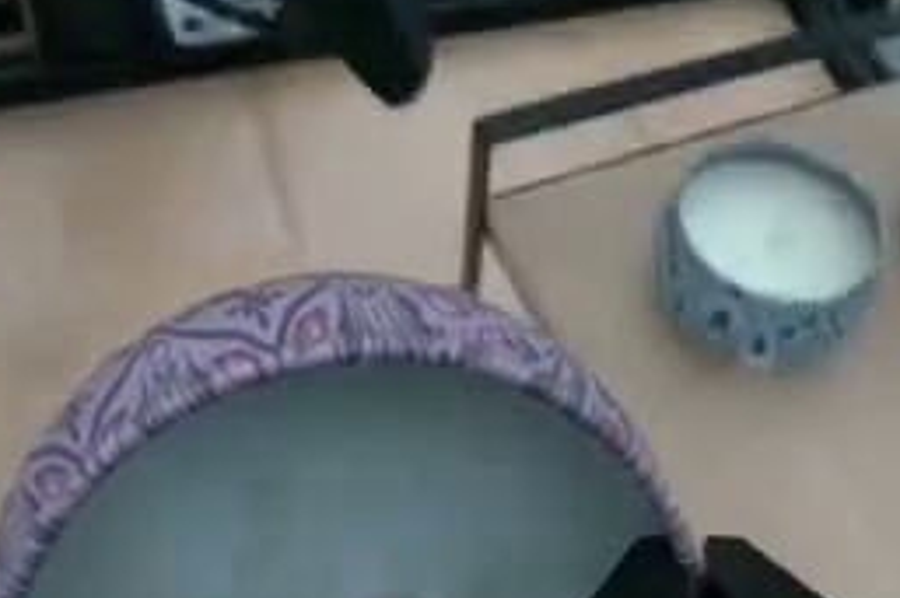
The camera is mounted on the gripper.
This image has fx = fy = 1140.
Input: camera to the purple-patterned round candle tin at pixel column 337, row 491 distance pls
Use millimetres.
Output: approximately 111mm
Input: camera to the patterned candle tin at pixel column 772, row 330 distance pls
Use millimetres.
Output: approximately 306mm
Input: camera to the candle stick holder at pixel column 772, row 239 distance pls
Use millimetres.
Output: approximately 305mm
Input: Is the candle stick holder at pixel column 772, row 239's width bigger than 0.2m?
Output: no
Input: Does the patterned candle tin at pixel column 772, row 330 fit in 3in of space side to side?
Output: yes
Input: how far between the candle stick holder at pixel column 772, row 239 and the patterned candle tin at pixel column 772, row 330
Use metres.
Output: approximately 0.024m
